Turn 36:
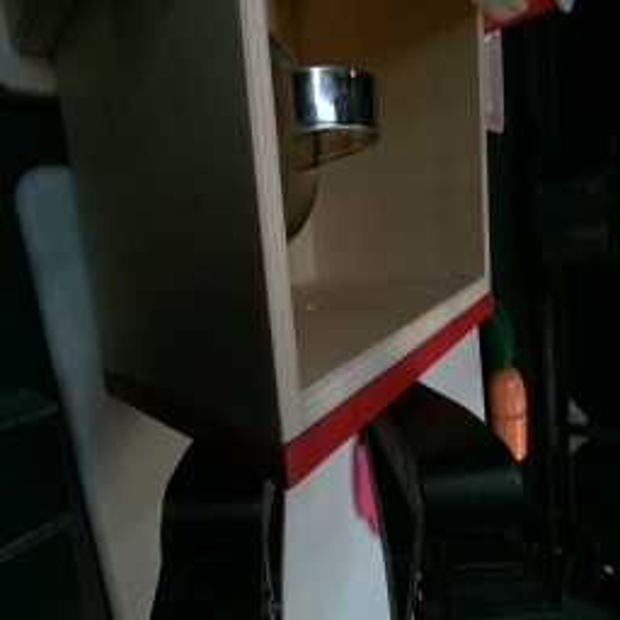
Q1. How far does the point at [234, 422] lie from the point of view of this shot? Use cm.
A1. ~7.4 cm

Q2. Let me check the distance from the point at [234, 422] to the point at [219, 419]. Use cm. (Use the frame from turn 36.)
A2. ~0.5 cm

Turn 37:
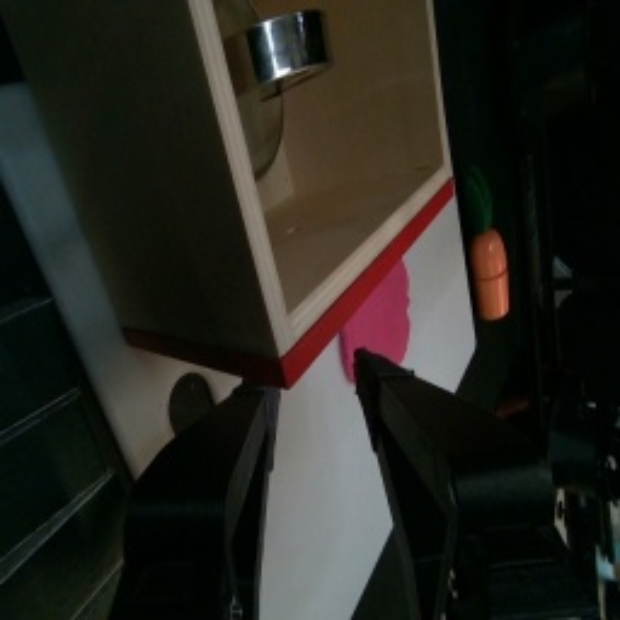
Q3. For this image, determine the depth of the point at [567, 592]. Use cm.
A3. ~6.4 cm

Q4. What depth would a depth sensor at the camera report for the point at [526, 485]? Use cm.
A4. ~7.2 cm

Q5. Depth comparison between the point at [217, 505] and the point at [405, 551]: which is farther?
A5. the point at [405, 551]

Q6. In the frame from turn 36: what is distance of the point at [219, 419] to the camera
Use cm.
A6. ~7.7 cm

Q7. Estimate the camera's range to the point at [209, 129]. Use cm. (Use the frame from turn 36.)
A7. ~6.5 cm

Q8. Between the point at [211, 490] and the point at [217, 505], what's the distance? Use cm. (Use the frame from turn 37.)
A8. ~0.3 cm

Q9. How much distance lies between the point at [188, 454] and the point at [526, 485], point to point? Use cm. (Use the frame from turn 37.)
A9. ~6.9 cm

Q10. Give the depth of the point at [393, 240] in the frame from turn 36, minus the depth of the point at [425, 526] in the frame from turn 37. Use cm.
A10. 4.5 cm

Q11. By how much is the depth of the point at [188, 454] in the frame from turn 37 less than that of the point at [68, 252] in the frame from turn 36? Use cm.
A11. 3.3 cm

